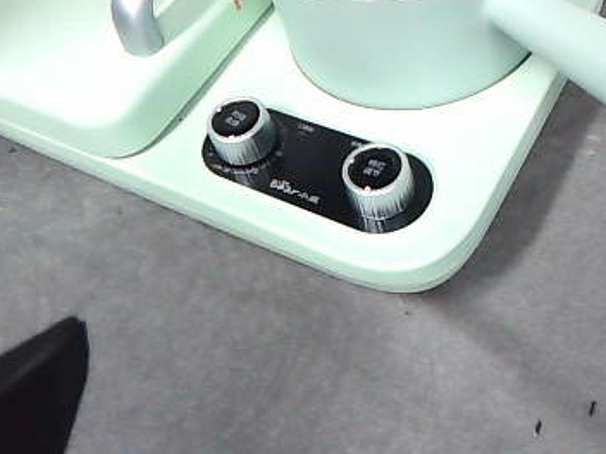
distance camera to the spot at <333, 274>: 39 cm
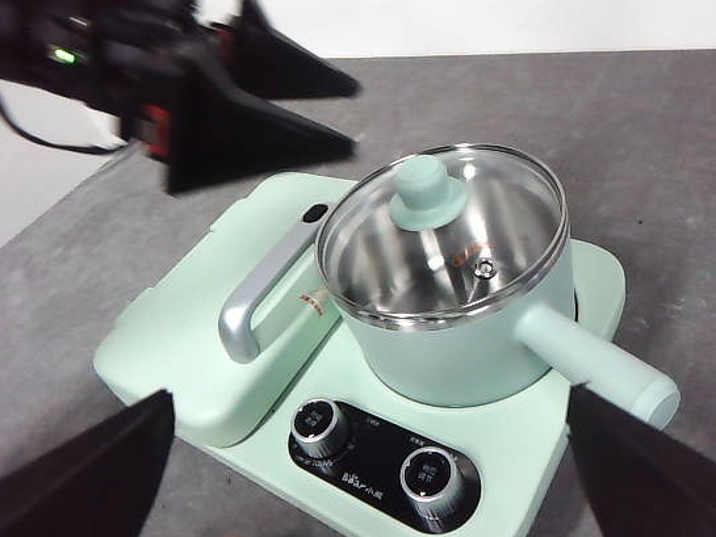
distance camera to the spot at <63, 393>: 59 cm
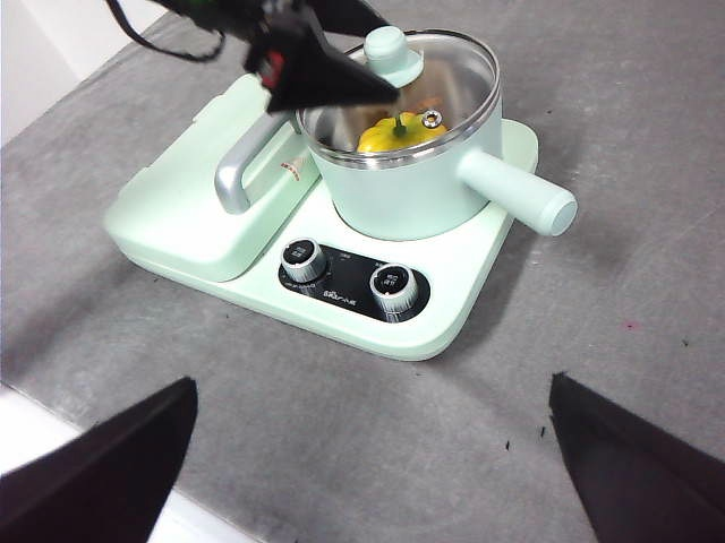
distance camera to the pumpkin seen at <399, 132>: 41 cm
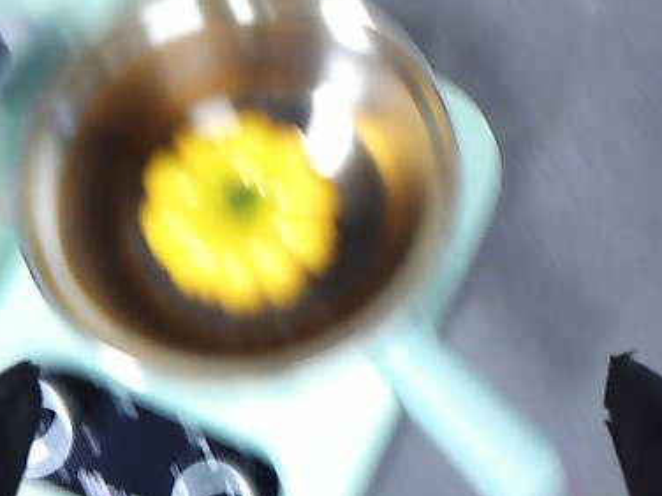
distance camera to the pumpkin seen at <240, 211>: 30 cm
